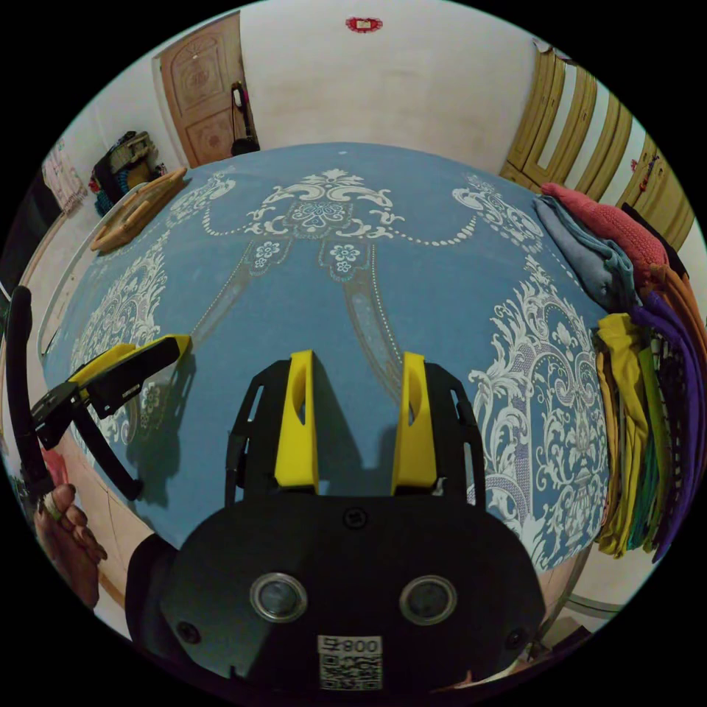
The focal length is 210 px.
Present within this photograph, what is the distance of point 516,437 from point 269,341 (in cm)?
45.0

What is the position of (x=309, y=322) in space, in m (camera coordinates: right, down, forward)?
(-0.082, -0.066, 0.340)

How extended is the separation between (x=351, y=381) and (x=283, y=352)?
11.9 centimetres

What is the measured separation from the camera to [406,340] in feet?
1.088

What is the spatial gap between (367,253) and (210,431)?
1.463ft

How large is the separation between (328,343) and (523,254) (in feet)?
2.036

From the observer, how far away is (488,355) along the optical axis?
1.071ft

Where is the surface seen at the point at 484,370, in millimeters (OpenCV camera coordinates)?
(218, 15, 317)

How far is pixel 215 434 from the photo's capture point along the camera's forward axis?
0.268 metres

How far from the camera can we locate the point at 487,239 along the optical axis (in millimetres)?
450

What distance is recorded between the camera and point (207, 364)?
309 mm

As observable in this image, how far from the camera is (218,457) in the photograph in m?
0.255

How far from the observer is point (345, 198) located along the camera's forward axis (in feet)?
1.622

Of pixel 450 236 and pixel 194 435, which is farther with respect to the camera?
pixel 450 236

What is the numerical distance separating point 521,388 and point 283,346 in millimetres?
424

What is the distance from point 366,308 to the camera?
13.88 inches

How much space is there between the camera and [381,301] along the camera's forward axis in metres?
0.358

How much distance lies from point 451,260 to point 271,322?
0.403m

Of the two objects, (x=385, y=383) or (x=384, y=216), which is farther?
(x=384, y=216)

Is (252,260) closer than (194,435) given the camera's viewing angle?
No

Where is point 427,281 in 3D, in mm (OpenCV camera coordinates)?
(137, -158, 380)
